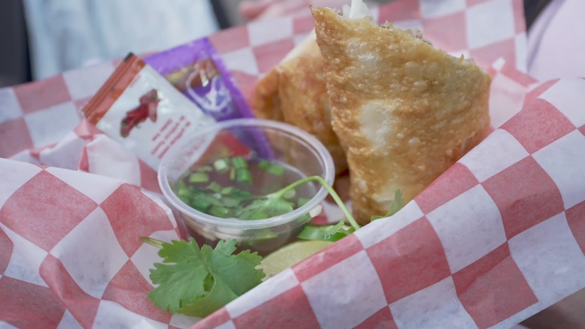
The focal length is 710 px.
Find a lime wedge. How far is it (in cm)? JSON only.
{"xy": [290, 256], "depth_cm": 23.7}
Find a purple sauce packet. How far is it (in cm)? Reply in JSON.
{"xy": [207, 85], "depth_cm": 31.3}
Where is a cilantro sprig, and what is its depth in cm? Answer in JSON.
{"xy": [201, 276], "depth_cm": 21.6}
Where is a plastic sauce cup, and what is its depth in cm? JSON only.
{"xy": [264, 147], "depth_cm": 30.7}
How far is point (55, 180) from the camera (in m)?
0.225
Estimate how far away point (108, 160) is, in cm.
26.3
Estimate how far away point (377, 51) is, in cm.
22.5
